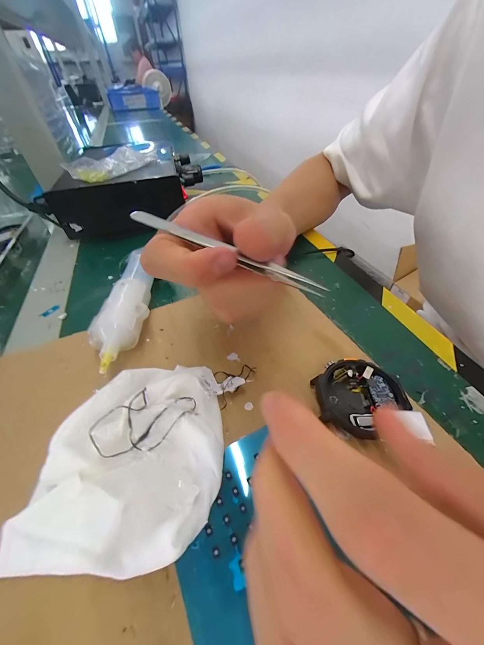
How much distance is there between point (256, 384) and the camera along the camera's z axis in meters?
0.16

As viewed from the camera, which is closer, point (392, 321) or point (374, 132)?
point (392, 321)

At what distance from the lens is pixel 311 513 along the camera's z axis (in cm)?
6.5

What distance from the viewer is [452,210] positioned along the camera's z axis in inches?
9.21

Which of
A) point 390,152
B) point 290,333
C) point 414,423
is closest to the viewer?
point 414,423

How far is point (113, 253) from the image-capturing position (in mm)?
297

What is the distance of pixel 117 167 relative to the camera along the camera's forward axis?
0.31m

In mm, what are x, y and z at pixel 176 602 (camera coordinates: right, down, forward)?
(-25, 109, 95)

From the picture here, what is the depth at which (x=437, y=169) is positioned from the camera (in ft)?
0.76

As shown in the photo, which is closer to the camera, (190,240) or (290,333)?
(190,240)

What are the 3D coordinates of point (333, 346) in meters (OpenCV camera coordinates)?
(0.069, 0.018, 0.182)

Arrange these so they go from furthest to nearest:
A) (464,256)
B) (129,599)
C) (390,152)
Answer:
(390,152)
(464,256)
(129,599)

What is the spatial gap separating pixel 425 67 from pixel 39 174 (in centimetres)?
47.9

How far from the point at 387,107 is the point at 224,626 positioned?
0.41 m

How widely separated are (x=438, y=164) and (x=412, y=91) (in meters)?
0.08

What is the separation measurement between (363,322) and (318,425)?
0.549ft

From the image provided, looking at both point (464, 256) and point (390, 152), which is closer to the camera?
point (464, 256)

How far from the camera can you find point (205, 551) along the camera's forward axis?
0.10m

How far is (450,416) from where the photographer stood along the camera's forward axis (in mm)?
154

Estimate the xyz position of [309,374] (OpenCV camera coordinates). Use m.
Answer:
(0.047, 0.036, 0.168)

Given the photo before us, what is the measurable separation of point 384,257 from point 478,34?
4.524ft

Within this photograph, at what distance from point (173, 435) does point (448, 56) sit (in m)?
0.36

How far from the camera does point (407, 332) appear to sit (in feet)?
0.66
